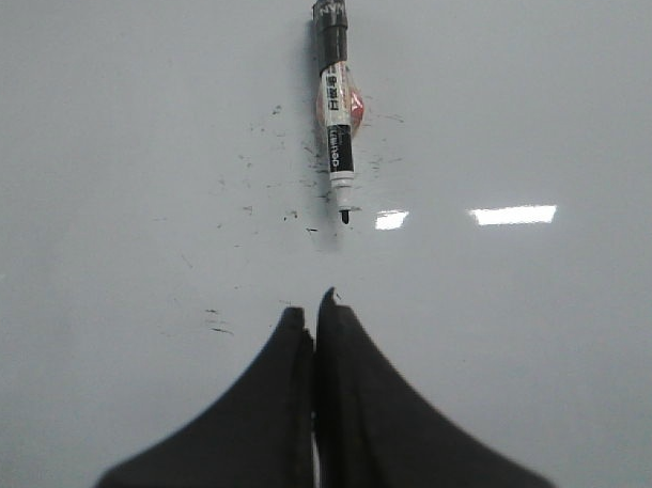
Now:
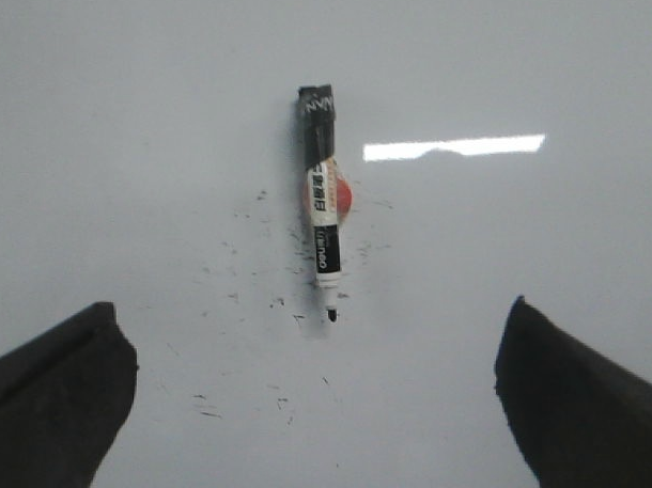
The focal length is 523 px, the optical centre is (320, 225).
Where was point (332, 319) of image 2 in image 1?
[345, 222]
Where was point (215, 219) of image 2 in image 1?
[232, 133]
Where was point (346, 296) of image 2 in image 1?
[359, 209]
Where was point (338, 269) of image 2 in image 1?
[351, 169]
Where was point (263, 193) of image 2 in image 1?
[278, 108]
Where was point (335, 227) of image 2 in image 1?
[347, 128]
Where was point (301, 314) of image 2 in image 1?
[315, 227]
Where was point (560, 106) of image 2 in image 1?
[565, 23]
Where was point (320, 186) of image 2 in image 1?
[333, 86]
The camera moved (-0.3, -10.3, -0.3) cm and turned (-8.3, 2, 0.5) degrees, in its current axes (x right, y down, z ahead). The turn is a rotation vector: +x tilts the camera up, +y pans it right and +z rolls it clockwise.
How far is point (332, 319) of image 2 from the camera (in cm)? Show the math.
Match in image 1: (345, 222)
Lens distortion: small
Corrected for the turn = (345, 222) rotated by (8.3, -2, -0.5) degrees = (327, 146)
Shift in y = 146 - 319 = -173 px
Pixels from centre = 146 - 225 = -79 px
Depth = (focal length · move down - pixels from centre · move ahead) / shift = (523 · (-10.3) - (-79) · (-0.3)) / (-173) = (-5386.9 - 23.7) / (-173) = -5410.6 / (-173) = 31.3 cm
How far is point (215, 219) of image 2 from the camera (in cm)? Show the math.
Match in image 1: (232, 133)
Lens distortion: small
Corrected for the turn = (232, 133) rotated by (8.3, -2, -0.5) degrees = (208, 52)
Shift in y = 52 - 219 = -167 px
Pixels from centre = 52 - 225 = -173 px
Depth = (focal length · move down - pixels from centre · move ahead) / shift = (523 · (-10.3) - (-173) · (-0.3)) / (-167) = (-5386.9 - 51.9) / (-167) = -5438.8 / (-167) = 32.6 cm
